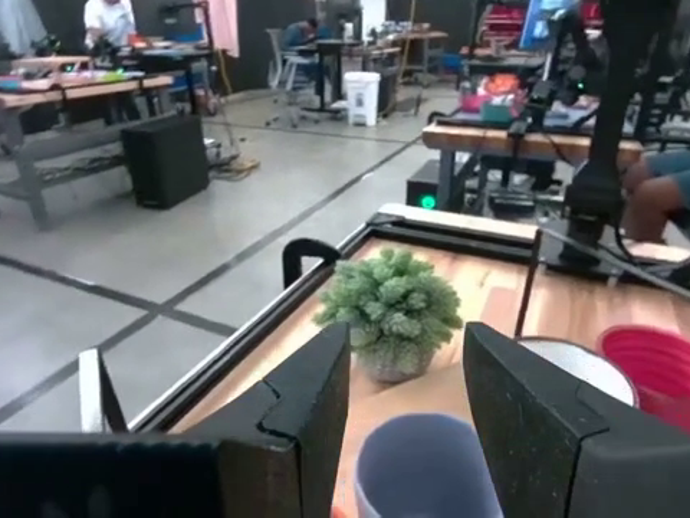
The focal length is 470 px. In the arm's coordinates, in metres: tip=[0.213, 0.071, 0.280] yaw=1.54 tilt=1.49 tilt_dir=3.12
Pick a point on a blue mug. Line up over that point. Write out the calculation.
Blue mug: at (429, 464)
Going straight down, the gripper lands: below the image
Error right in the image ≈ 0.026 m
Error up in the image ≈ 0.128 m
Image right, in the arm's axes = (cos(yaw), sin(yaw)) = (cos(1.54), sin(1.54)) = (0.031, 1.000)
Image up, in the arm's axes = (-sin(yaw), cos(yaw)) = (-1.000, 0.031)
Move = error right × image right + error up × image up = 0.026 × (0.031, 1.000) + 0.128 × (-1.000, 0.031) = (-0.127, 0.030) m
New position = tip + move = (0.213, 0.071) + (-0.127, 0.030) = (0.086, 0.101) m
Length of the move = √((-0.127)² + 0.030²) = 0.130 m
Lined up before moving (within 0.02 m)? 0.130 ≥ 0.02, so no
